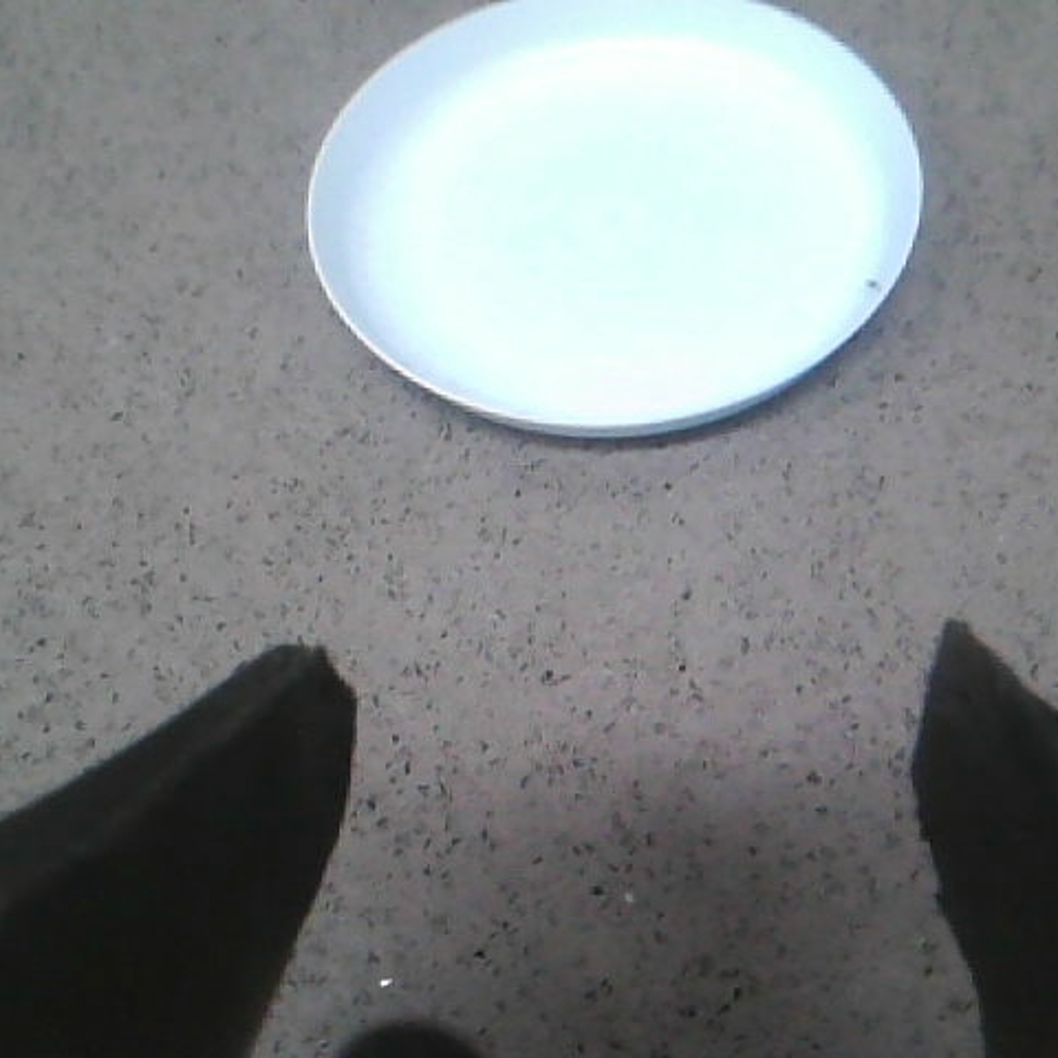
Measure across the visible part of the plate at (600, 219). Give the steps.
Physical size ≈ 17.9 cm
Opposite edges: (309, 218), (918, 218)
Size in the image = 918 − 309 = 609 px
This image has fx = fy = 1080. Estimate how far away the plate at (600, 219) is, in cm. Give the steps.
Distance from the camera = focal length × physical size ÷ size in the image = 1080 × 17.9 ÷ 609 = 31.7 cm
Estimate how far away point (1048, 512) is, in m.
0.280
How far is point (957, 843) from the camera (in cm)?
10.4
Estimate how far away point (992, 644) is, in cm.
26.3
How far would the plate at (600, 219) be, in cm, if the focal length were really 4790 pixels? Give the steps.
Distance from the camera = focal length × physical size ÷ size in the image = 4790 × 17.9 ÷ 609 = 140.8 cm
